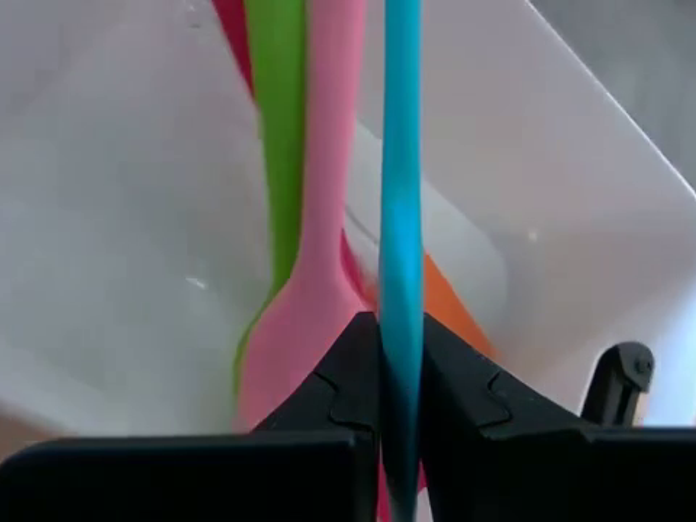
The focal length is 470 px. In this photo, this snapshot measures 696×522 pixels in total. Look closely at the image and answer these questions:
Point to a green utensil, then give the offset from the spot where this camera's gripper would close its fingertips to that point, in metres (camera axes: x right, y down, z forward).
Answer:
(279, 160), offset (-0.029, -0.041, -0.001)

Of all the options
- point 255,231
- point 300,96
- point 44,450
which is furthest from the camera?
point 255,231

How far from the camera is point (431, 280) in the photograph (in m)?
0.175

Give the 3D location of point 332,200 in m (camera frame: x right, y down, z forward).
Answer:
(-0.003, -0.014, 0.109)

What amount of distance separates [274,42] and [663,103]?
2.027 metres

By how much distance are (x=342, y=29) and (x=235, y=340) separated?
0.096 m

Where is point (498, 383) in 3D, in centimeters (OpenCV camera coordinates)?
(2.3, 1.8, 7.1)

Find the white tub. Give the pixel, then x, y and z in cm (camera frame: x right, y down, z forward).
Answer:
(592, 218), at (7.9, -1.4, 15.0)

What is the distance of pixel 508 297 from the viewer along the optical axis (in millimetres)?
176

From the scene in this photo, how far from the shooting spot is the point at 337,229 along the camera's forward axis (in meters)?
0.111

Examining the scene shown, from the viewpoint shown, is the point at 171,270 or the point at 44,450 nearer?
the point at 44,450

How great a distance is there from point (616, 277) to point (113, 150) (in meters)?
0.160

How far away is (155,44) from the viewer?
0.149 meters

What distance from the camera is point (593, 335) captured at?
14.8cm

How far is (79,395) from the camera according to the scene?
13.2 cm

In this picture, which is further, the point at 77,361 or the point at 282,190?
the point at 77,361

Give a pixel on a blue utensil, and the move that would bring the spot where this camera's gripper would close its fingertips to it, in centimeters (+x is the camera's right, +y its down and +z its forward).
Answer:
(400,189), offset (-0.3, -3.0, -2.5)

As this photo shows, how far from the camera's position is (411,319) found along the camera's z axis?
8.3cm

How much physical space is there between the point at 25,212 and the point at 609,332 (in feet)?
0.574

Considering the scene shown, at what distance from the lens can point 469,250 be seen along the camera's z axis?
7.20 inches

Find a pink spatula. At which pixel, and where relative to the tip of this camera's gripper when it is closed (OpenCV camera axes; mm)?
(316, 261), offset (-20, -18, 2)
